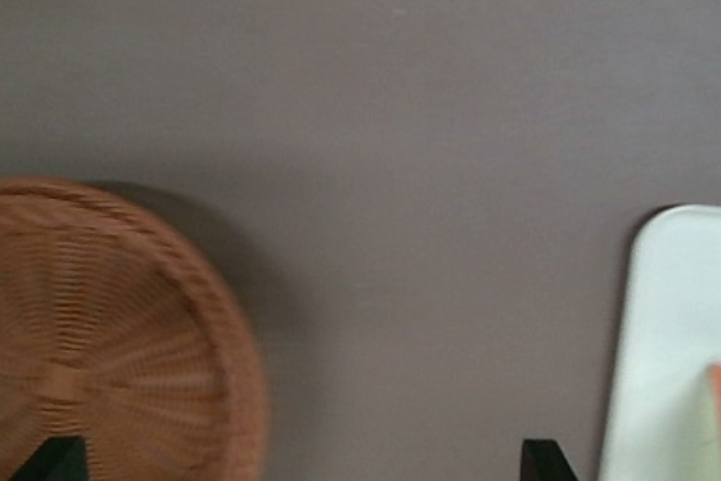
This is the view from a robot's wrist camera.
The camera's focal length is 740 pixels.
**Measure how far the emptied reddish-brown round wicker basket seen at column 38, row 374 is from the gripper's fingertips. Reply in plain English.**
Measured from the fingertips, the emptied reddish-brown round wicker basket seen at column 38, row 374 is 41 cm away.

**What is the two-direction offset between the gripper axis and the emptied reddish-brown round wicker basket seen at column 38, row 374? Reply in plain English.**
In the gripper's frame, pointing the fingers straight at the emptied reddish-brown round wicker basket seen at column 38, row 374 calls for a shift of 21 cm to the left and 12 cm down.

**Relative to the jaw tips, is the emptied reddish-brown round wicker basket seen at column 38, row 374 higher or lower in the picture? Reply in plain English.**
The emptied reddish-brown round wicker basket seen at column 38, row 374 is higher in the picture.

